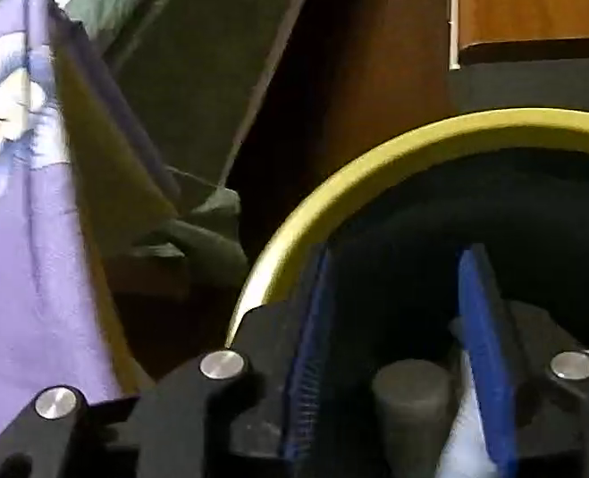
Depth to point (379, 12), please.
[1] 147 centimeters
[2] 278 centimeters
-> [1]
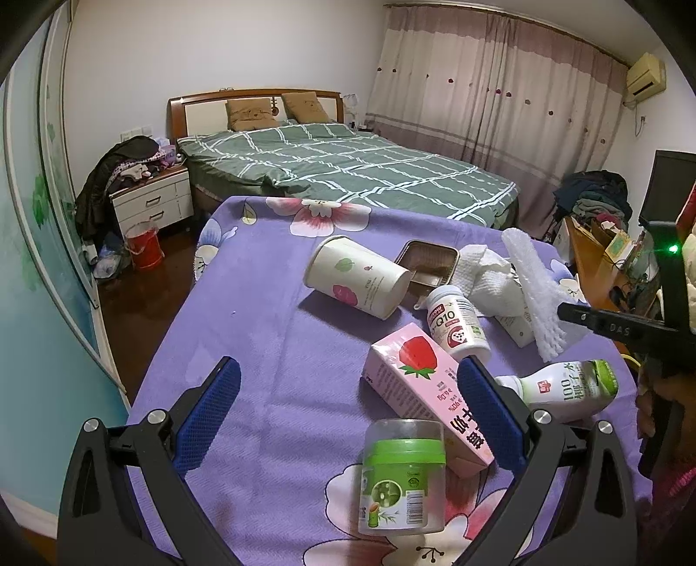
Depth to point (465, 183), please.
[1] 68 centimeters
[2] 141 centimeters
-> [2]
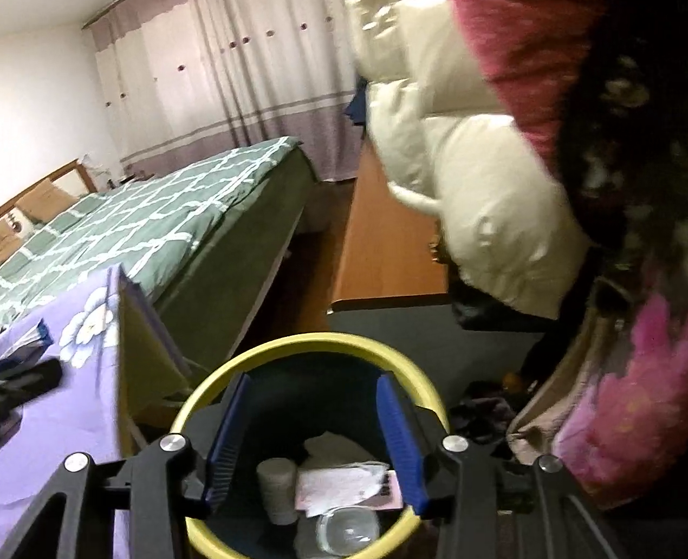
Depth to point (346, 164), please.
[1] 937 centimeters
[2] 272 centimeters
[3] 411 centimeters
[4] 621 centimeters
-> [2]
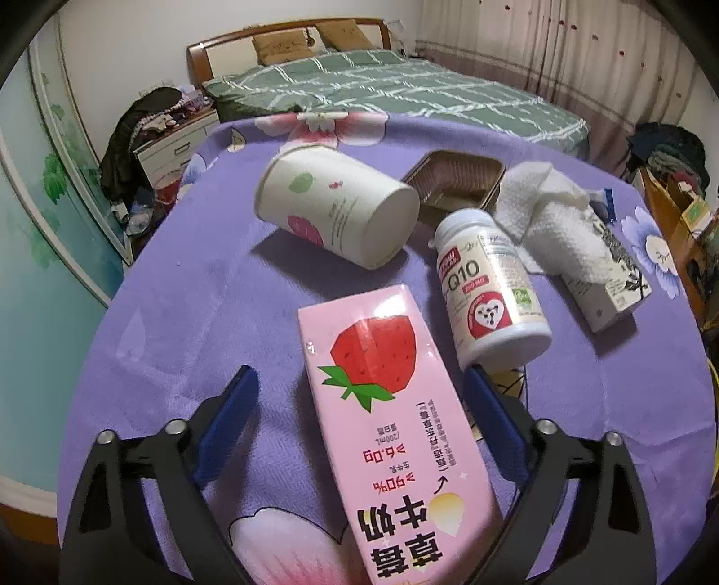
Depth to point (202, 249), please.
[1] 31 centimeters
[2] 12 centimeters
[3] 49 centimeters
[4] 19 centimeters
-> [4]
